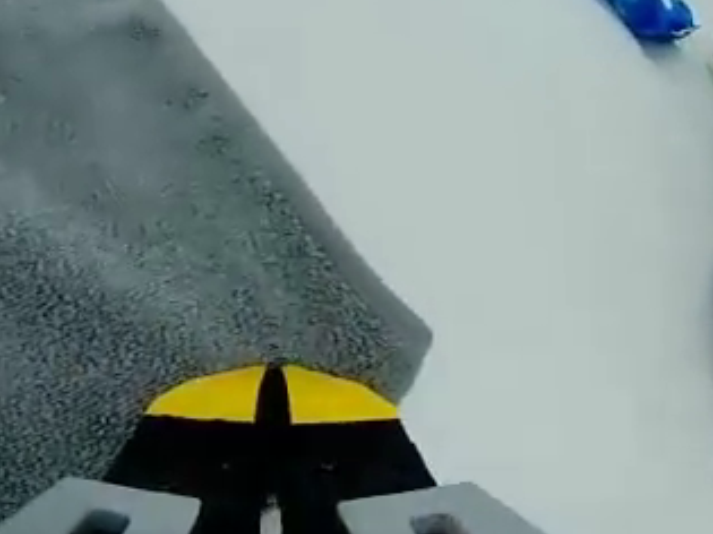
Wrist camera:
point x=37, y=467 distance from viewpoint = 9 centimeters.
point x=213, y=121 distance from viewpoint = 14 centimeters.
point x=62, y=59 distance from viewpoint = 12 centimeters.
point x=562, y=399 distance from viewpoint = 17 centimeters.
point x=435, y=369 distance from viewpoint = 15 centimeters.
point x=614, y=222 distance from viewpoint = 21 centimeters.
